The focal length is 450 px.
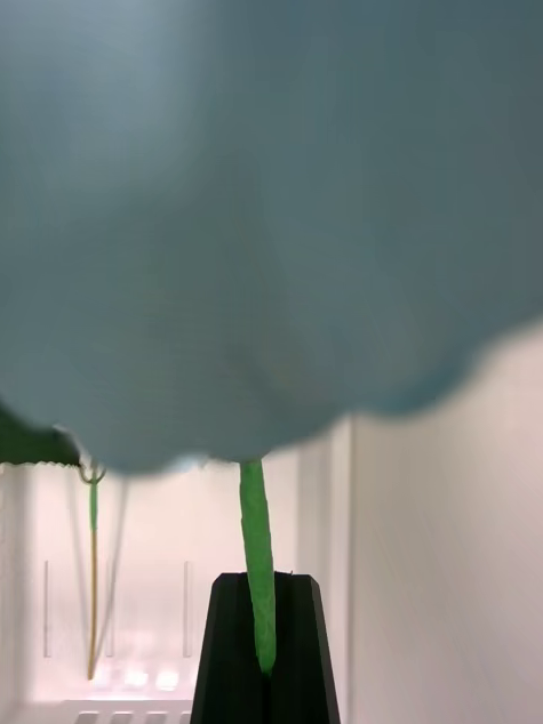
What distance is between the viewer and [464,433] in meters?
0.355

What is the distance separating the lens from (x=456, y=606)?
35.4 cm

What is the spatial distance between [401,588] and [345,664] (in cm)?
7.4

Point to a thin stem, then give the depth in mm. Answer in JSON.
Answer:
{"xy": [94, 569], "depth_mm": 337}

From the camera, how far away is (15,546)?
331mm

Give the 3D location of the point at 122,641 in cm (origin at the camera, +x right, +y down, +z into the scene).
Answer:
(-11.3, 21.4, 33.7)

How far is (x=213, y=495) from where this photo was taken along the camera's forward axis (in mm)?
342

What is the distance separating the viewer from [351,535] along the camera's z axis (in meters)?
0.352

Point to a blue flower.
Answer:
[260,226]

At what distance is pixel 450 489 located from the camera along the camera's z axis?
13.96 inches

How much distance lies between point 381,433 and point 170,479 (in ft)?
0.547

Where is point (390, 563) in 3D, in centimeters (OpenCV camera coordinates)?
(9.4, 16.0, 35.3)

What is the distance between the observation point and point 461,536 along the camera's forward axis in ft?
1.163

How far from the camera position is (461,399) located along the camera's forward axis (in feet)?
1.166

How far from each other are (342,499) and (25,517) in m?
0.238

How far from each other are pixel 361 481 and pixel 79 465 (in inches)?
8.53
